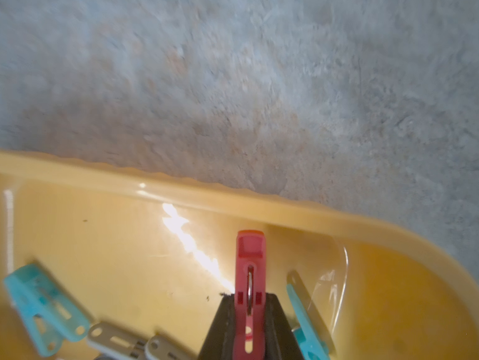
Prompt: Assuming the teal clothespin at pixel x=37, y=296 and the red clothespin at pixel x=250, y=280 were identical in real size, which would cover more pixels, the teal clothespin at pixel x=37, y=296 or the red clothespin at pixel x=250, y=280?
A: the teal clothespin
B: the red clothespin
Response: B

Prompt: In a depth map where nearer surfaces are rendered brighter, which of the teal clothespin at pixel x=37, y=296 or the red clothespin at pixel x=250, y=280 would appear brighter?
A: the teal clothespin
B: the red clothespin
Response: B

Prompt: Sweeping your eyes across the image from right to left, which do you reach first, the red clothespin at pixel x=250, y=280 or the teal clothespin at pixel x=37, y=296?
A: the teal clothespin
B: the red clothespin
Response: B

